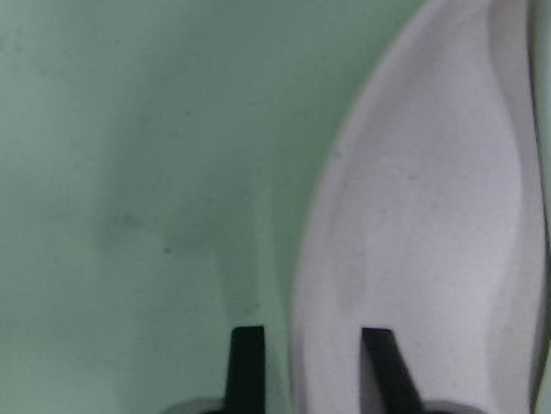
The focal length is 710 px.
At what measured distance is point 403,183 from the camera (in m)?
0.199

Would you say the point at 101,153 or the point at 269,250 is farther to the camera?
the point at 269,250

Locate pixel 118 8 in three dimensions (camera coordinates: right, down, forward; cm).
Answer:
(-4.0, -5.1, 17.7)

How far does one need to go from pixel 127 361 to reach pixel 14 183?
0.060 metres

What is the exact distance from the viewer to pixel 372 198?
0.199m

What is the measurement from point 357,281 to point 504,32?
0.081m

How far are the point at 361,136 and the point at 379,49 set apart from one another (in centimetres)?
2.7

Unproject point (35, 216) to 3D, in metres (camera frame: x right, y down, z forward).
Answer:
(-0.063, 0.003, 0.184)

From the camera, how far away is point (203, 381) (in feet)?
0.689

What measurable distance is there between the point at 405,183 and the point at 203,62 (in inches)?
2.58

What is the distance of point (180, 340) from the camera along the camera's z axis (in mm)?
205

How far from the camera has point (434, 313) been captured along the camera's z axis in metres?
0.210

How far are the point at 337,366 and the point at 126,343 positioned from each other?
0.059 meters

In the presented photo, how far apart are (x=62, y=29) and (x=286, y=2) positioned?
6.0 cm

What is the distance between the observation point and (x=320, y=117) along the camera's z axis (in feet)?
0.656

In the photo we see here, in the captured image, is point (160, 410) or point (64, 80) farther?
point (160, 410)

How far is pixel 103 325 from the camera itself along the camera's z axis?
197 mm

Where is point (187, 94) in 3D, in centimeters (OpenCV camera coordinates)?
(-2.4, -3.0, 18.8)

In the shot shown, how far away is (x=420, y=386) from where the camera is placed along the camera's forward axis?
21.1 centimetres

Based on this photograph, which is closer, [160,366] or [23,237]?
[23,237]

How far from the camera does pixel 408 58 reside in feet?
0.630
